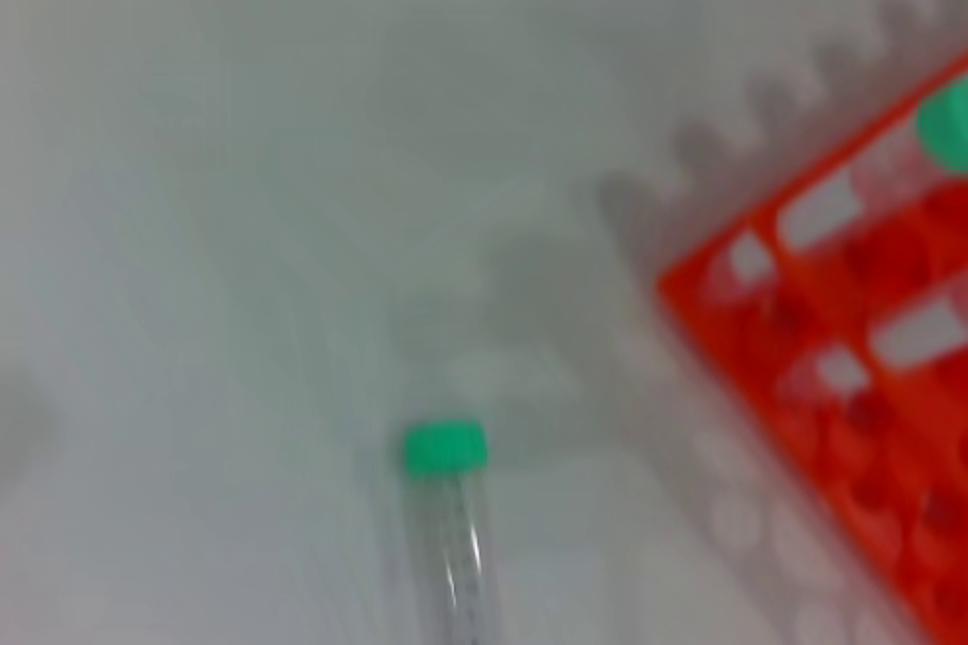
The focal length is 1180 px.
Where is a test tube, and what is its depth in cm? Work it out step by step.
Pixel: (445, 449)
Edges: (426, 578), (492, 573)
Span in pixels = √((492 − 426)² + (578 − 573)²) = 66 px
Actual span ≈ 1.8 cm
Depth = focal length × actual span / span in pixels = 1180 × 1.8 / 66 = 32.2 cm
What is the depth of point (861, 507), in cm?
34.0
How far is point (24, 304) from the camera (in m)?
0.30
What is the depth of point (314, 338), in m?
0.33
